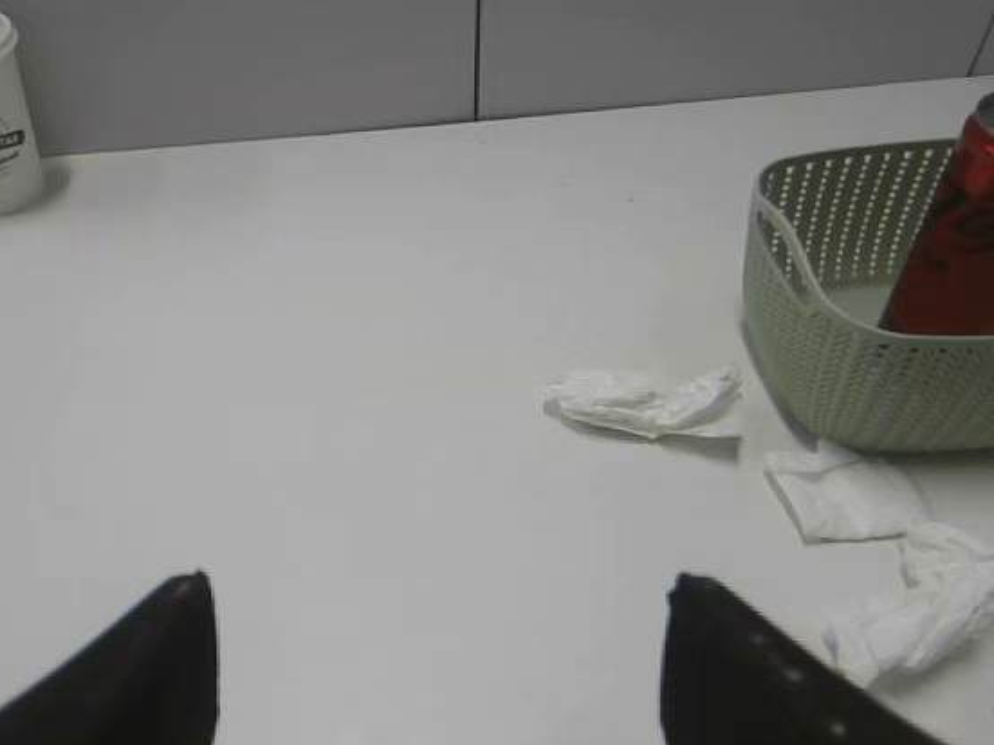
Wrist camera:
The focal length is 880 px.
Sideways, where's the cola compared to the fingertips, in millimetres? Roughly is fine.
Around 240 millimetres to the right.
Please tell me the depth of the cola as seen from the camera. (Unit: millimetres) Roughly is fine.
Close to 414 millimetres.
